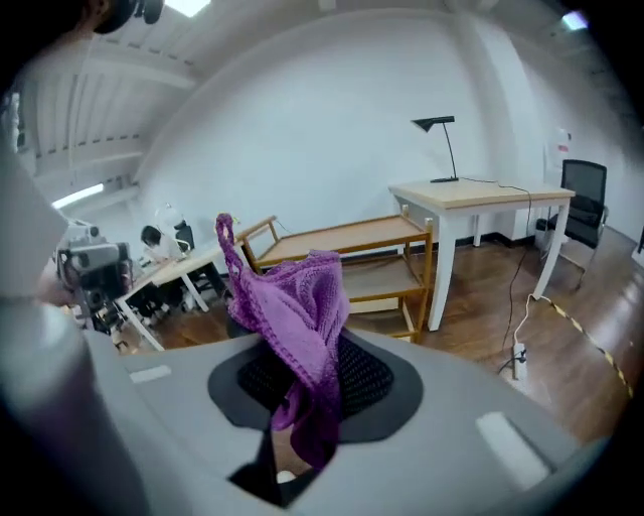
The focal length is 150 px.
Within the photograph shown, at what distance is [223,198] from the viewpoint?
1550 mm

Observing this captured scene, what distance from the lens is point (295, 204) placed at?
1.428 m

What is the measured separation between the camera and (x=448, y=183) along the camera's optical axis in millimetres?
681

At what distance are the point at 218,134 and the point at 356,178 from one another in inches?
61.67

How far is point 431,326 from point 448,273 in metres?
0.363

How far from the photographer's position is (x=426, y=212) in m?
1.187

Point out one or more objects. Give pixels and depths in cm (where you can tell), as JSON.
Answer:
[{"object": "shelf", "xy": [346, 242], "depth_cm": 49.0}, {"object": "cloth", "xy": [297, 312]}]

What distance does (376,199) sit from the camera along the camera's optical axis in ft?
4.106

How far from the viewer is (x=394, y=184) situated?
115.9cm

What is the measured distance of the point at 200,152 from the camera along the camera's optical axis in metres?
1.324

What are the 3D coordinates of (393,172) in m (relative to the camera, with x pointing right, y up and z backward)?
(0.603, 0.696, -1.120)

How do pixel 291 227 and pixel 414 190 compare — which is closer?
pixel 414 190

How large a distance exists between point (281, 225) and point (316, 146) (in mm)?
841

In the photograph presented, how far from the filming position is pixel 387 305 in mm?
868

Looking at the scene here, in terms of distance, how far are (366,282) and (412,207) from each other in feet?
3.390

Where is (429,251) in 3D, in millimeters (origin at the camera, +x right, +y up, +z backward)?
(334, 12, -418)

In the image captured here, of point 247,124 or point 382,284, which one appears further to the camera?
point 247,124

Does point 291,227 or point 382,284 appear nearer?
point 382,284
